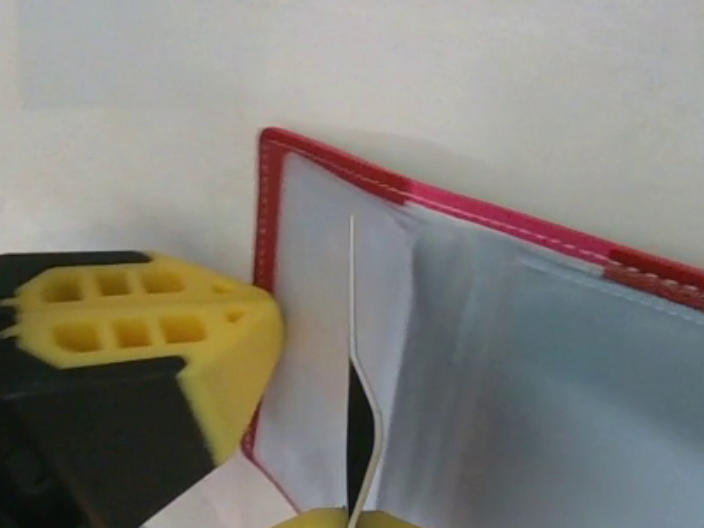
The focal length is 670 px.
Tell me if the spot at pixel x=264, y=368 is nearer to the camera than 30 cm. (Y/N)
Y
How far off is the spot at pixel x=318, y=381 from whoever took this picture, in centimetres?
18 cm
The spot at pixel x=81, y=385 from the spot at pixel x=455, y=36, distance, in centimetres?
10 cm
